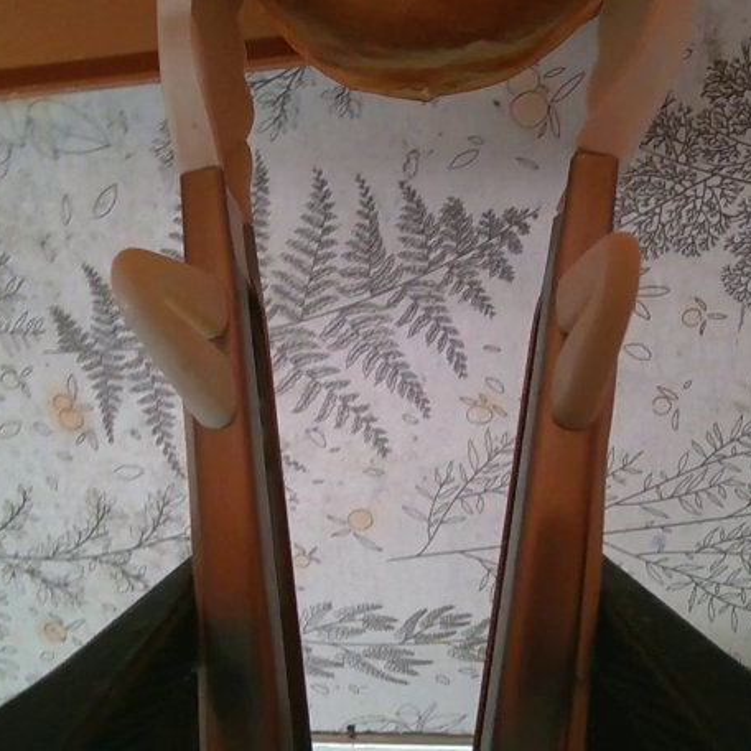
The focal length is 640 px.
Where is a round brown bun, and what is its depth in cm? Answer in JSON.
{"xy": [425, 28], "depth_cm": 11.4}
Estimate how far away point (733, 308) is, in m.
0.19
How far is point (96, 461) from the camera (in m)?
0.22
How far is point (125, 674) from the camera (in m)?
0.06
